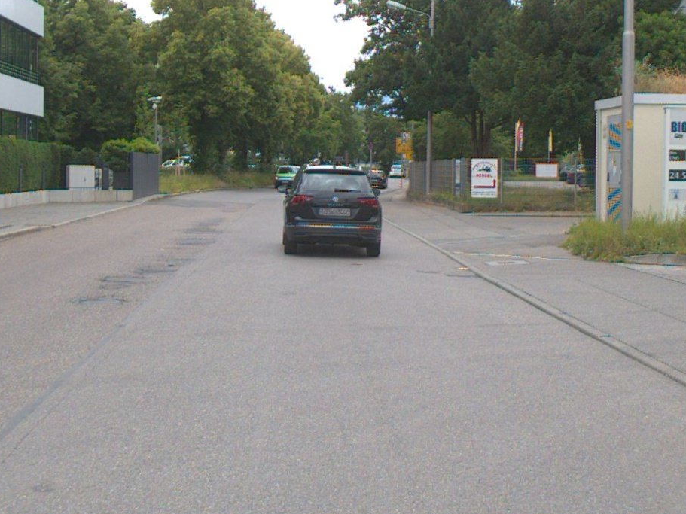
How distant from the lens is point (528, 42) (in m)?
41.8

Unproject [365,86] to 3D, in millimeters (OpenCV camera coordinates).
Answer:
(1185, -8536, 63578)

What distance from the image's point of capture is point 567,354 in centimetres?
1082

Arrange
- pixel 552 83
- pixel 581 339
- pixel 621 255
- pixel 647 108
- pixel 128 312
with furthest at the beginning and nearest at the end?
pixel 552 83, pixel 647 108, pixel 621 255, pixel 128 312, pixel 581 339

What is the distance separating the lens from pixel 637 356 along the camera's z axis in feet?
35.5

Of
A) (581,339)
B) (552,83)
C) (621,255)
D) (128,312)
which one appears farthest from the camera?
(552,83)

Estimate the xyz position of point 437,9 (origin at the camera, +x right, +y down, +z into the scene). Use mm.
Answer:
(4114, -10186, 51981)

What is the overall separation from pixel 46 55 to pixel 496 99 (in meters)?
33.6

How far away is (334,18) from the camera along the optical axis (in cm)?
6242

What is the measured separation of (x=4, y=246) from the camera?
917 inches

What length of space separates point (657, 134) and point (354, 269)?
26.4 feet

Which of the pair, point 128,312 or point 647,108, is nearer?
point 128,312

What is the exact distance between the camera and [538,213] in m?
38.7

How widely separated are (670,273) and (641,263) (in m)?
1.59

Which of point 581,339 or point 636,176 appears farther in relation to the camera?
point 636,176

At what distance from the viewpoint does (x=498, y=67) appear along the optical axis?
43.1m

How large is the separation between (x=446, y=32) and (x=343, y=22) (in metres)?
13.2

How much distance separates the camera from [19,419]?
7.63 m

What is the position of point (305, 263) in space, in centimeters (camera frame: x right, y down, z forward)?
(-63, 11, 2057)

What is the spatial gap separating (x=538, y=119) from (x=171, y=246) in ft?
67.6

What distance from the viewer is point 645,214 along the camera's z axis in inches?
950

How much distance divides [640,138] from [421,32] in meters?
28.2
